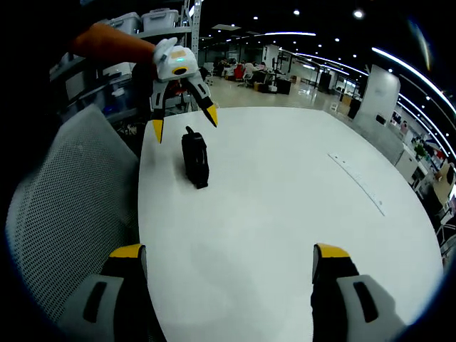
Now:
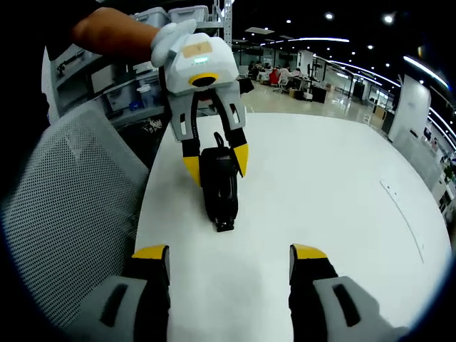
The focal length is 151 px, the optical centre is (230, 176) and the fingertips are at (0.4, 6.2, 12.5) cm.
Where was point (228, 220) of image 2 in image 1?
[203, 182]
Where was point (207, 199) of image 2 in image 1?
[188, 168]
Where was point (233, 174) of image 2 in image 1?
[204, 148]
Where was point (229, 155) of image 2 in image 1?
[201, 137]
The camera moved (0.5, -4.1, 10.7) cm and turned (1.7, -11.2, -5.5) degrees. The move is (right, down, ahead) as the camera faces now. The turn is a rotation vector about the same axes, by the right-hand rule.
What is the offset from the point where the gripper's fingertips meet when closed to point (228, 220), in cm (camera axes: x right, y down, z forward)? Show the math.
Same point in image 1: (203, 182)
Lens distortion: small
With the camera's turn undone = (203, 182) rotated by (-1.7, 11.2, 5.5) degrees = (232, 185)
Shift in y = 185 - 220 = -35 px
Pixels from centre = 185 - 176 = 9 px
Depth = (focal length * move down - pixels from centre * move ahead) / shift = (151 * (-4.1) - 9 * 10.7) / (-35) = (-619.1 - 96.3) / (-35) = -715.4 / (-35) = 20.4 cm
Right of the camera ≈ -0.3 cm
Down from the camera ≈ 6.2 cm
Offset = (right, down, depth) - fingertips = (-0.3, 6.2, 20.4) - (0.4, 6.2, 12.5) = (-0.7, 0.0, 7.9) cm
Would closing now pinch that exact spot? no
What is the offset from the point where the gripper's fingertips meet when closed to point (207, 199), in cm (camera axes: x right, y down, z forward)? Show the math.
Same point in image 1: (188, 168)
Lens distortion: small
With the camera's turn undone = (188, 168) rotated by (-1.7, 11.2, 5.5) degrees = (219, 170)
Shift in y = 170 - 199 = -29 px
Pixels from centre = 170 - 176 = -6 px
Depth = (focal length * move down - pixels from centre * move ahead) / shift = (151 * (-4.1) - (-6) * 10.7) / (-29) = (-619.1 - (-64.2)) / (-29) = -554.9 / (-29) = 19.1 cm
Right of the camera = (x - centre x) * depth / focal length = (207 - 230) * 19.1 / 151 = -2.9 cm
Down from the camera = (y - centre y) * depth / focal length = (199 - 176) * 19.1 / 151 = 2.9 cm
Offset = (right, down, depth) - fingertips = (-2.9, 2.9, 19.1) - (0.4, 6.2, 12.5) = (-3.3, -3.3, 6.6) cm
Would closing now pinch that exact spot? no
